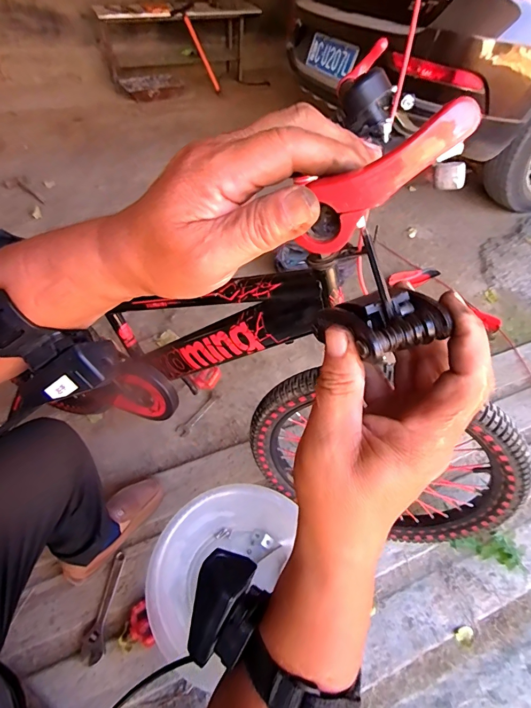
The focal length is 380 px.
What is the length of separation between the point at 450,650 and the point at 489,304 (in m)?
1.20

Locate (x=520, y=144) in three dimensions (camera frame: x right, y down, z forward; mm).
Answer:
(1078, -886, 1626)

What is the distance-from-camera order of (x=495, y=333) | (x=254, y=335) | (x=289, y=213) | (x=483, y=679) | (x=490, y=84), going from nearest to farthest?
(x=289, y=213), (x=254, y=335), (x=483, y=679), (x=495, y=333), (x=490, y=84)

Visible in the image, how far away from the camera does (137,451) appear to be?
1043 millimetres

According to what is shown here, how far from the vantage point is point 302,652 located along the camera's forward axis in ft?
0.67

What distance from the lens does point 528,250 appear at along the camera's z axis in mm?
1709

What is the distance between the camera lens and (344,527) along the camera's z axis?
200 millimetres

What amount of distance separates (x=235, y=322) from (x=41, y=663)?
732mm

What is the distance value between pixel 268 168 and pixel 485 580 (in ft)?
3.27

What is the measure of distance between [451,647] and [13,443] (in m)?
0.87

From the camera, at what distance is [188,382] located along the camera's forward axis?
0.97 meters

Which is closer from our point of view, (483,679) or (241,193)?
(241,193)

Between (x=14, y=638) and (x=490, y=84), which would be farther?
(x=490, y=84)

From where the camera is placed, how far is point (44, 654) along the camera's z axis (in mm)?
725

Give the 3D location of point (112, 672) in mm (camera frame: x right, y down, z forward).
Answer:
(-278, 581, 702)

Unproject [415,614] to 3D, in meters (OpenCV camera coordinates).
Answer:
(0.308, 0.534, 0.787)

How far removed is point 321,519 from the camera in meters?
0.20

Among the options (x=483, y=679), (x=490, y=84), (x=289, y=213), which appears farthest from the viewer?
(x=490, y=84)

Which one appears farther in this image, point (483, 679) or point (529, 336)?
point (529, 336)

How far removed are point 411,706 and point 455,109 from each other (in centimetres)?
92.6

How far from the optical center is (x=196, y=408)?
3.776 ft

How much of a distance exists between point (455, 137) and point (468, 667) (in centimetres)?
94.9

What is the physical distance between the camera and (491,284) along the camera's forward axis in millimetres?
1583
